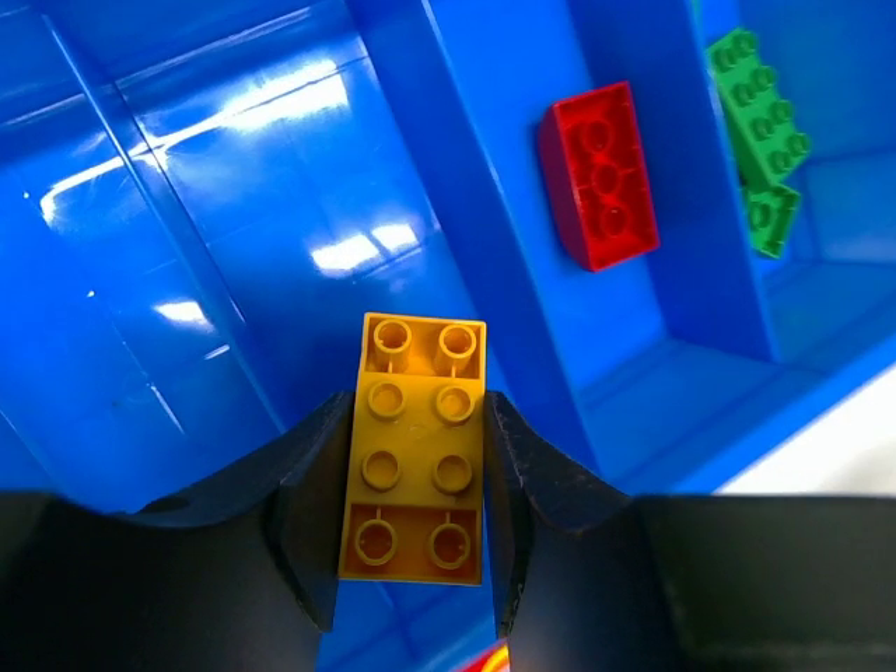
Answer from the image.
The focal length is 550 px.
Passing an item from the spot of the yellow two-by-four plastic brick at (415, 455) to the spot of the red plastic brick at (602, 175), which image direction does it move: right or left?
A: left
B: right
Answer: B
In a NumPy image array indexed as img[row, col] with row 0 at the top, is the row index of the red plastic brick at (602, 175) smaller than that of the yellow two-by-four plastic brick at (415, 455)?
A: yes
B: no
Answer: A
Nudge the yellow two-by-four plastic brick at (415, 455) a little rightward in the picture: are the red plastic brick at (602, 175) and the yellow two-by-four plastic brick at (415, 455) then further apart or closer together?
A: closer together
B: further apart
Answer: A
If a torch held at the camera lights two identical objects, which ends up lit more strongly, the yellow two-by-four plastic brick at (415, 455) or the red plastic brick at (602, 175)?
A: the red plastic brick
B: the yellow two-by-four plastic brick
Answer: B
